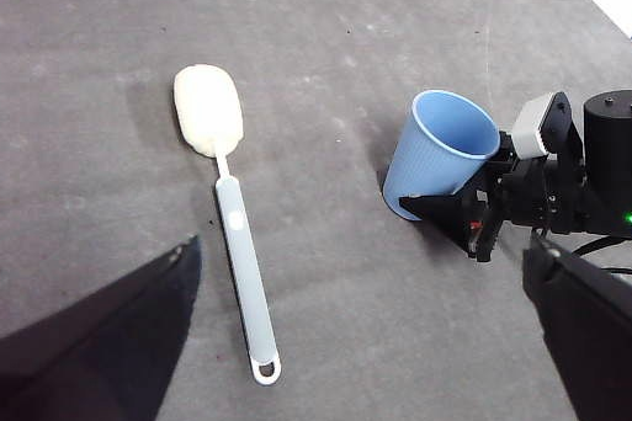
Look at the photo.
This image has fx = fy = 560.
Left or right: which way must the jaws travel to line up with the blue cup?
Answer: The answer is right.
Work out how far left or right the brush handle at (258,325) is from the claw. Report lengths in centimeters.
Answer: Just about 7.5 cm to the left.
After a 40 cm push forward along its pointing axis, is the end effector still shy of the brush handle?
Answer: No
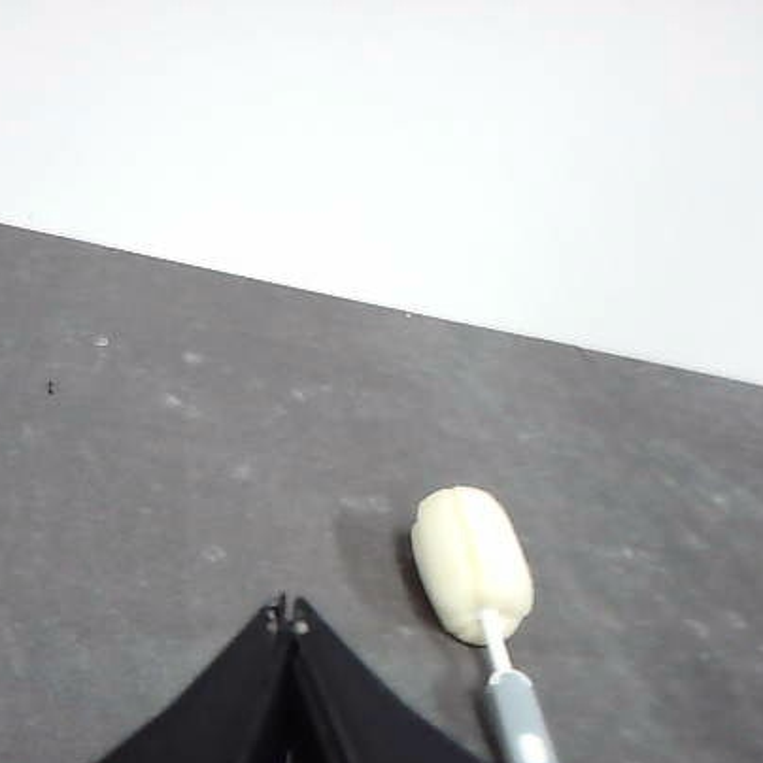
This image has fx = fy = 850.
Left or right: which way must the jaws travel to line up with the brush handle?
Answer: The answer is right.
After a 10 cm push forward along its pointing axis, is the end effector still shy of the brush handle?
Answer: Yes
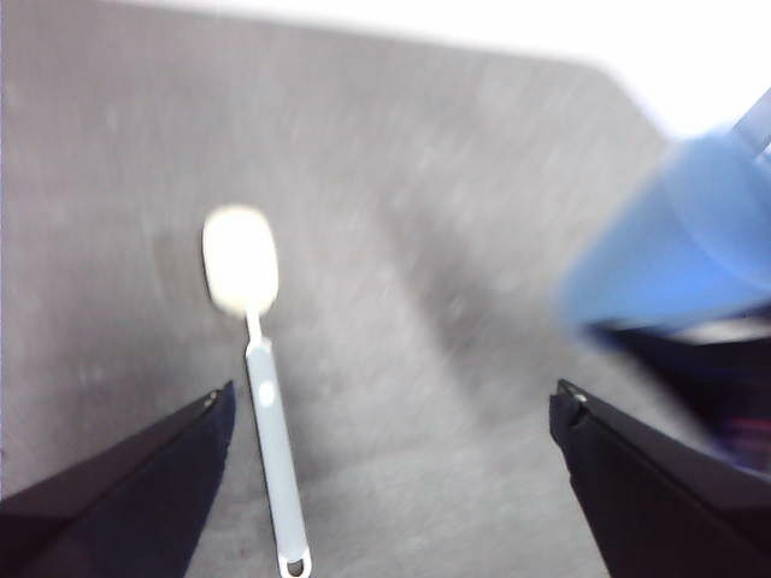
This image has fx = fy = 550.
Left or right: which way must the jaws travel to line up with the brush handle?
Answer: The answer is left.
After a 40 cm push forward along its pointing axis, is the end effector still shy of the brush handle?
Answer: No
